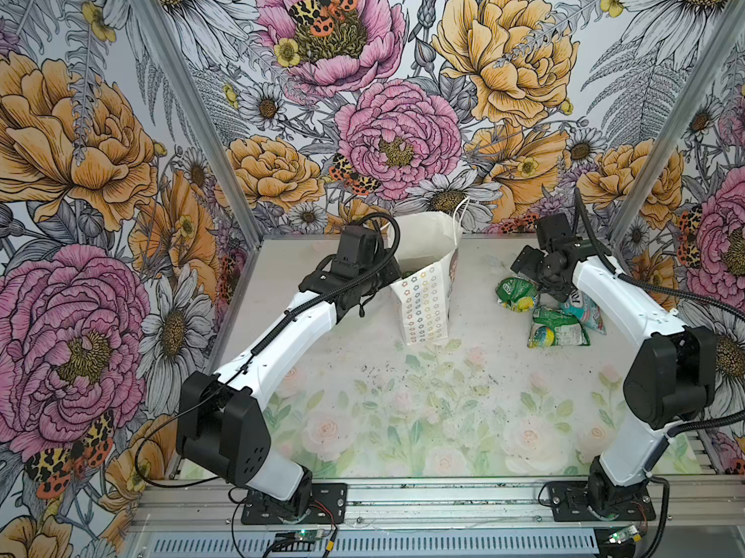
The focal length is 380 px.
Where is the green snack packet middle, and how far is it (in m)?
(568, 331), 0.955 m
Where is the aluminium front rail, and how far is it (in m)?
(388, 518), 0.747 m
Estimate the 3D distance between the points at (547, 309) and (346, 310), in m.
0.590
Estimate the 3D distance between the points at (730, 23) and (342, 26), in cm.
81.1
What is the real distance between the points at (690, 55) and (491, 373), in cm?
87.0
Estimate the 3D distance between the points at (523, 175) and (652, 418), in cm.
76.8
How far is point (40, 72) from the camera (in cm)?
56.1
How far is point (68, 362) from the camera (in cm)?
61.0
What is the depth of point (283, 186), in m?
1.131
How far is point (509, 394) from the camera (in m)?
0.906
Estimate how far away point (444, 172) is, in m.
1.089
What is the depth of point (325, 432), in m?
0.849
